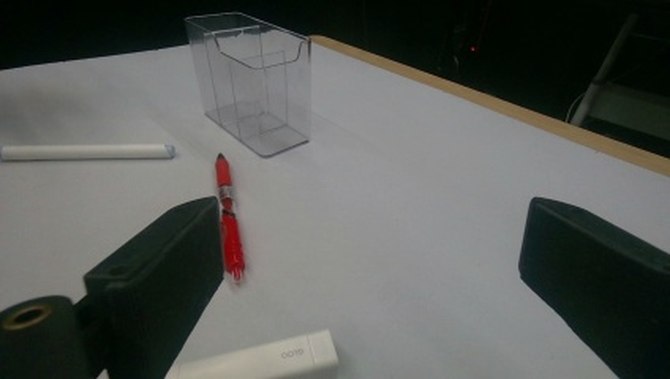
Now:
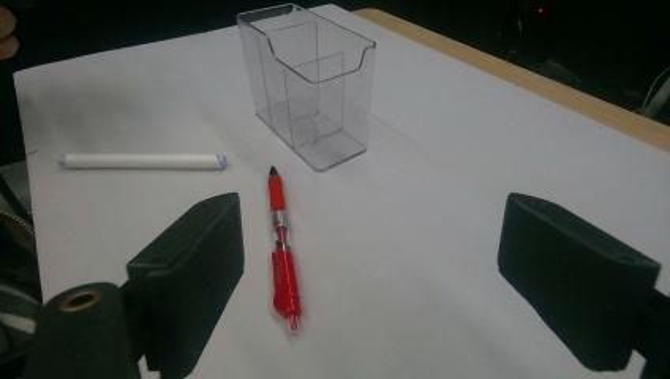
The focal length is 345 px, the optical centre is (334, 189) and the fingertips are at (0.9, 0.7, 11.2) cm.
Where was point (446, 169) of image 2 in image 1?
[384, 155]
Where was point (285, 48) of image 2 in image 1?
[231, 47]
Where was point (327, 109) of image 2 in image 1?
[273, 109]
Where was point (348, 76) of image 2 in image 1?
[288, 66]
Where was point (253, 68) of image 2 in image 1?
[202, 71]
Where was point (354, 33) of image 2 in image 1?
[293, 35]
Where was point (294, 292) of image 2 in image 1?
[238, 249]
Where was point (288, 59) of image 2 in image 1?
[233, 54]
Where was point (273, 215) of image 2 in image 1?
[220, 190]
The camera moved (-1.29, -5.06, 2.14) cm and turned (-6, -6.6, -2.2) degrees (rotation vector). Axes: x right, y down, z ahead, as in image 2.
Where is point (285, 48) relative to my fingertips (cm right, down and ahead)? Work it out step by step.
In image 1: (231, 47)
Lens distortion: small
Without the rotation = (231, 47) rotated by (6, 6.6, 2.2) degrees = (275, 4)
Shift in y = 4 - 48 = -44 px
Pixels from centre = 4 - 189 = -185 px
Depth = (focal length * move down - pixels from centre * move ahead) / shift = (345 * (-5.06) - (-185) * 2.14) / (-44) = (-1745.7 - (-395.9)) / (-44) = -1349.8 / (-44) = 30.7 cm
Right of the camera ≈ -4.5 cm
Down from the camera ≈ -12.7 cm
From the fingertips = (right, down, depth) - fingertips = (-4.5, -12.7, 30.7) - (0.9, 0.7, 11.2) = (-5.4, -13.4, 19.5) cm
Would closing now pinch that exact spot? no
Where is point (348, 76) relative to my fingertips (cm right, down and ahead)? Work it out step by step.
In image 1: (288, 66)
Lens distortion: small
Without the rotation = (288, 66) rotated by (6, 6.6, 2.2) degrees = (333, 24)
Shift in y = 24 - 76 = -52 px
Pixels from centre = 24 - 189 = -165 px
Depth = (focal length * move down - pixels from centre * move ahead) / shift = (345 * (-5.06) - (-165) * 2.14) / (-52) = (-1745.7 - (-353.1)) / (-52) = -1392.6 / (-52) = 26.8 cm
Right of the camera = (x - centre x) * depth / focal length = (348 - 334) * 26.8 / 345 = 1.1 cm
Down from the camera = (y - centre y) * depth / focal length = (76 - 189) * 26.8 / 345 = -8.8 cm
From the fingertips = (right, down, depth) - fingertips = (1.1, -8.8, 26.8) - (0.9, 0.7, 11.2) = (0.2, -9.5, 15.6) cm
Would closing now pinch that exact spot? no
